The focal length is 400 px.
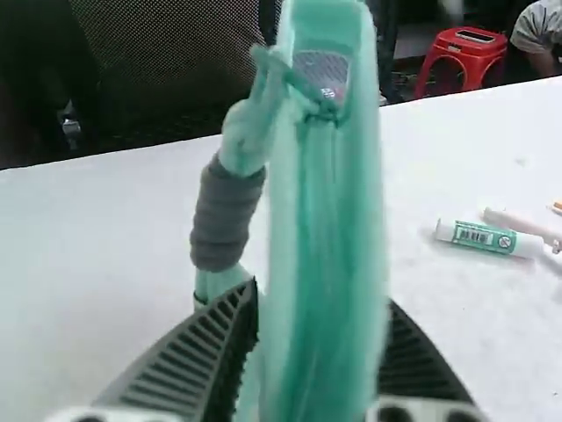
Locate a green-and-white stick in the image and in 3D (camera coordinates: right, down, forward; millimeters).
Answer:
[483,238], at (164, 23, 321)

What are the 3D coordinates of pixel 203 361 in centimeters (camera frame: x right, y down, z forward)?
(-1.8, 3.6, 9.4)

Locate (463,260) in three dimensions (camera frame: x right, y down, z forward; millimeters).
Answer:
(145, 40, 317)

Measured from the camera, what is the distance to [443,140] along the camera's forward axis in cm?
44.9

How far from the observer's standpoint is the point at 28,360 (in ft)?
0.879

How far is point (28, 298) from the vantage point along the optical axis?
0.309 meters

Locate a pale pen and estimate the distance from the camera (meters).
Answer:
(520,225), 0.339 meters

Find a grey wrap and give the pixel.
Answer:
[226, 221]

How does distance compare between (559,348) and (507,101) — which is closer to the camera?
(559,348)

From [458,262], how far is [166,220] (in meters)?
0.254

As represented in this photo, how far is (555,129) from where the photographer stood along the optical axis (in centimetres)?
45.2

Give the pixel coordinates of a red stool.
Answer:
(465, 48)

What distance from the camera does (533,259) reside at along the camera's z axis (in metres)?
0.314

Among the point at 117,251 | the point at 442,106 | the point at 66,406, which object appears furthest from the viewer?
the point at 442,106

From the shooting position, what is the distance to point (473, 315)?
27.8 cm

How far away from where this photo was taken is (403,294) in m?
0.293

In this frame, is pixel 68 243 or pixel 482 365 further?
pixel 68 243

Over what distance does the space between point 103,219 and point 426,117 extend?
0.385 meters

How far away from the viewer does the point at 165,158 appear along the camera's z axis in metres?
0.447

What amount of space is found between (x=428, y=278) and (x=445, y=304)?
0.082ft

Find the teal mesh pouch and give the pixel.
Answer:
[325,221]

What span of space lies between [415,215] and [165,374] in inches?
12.15
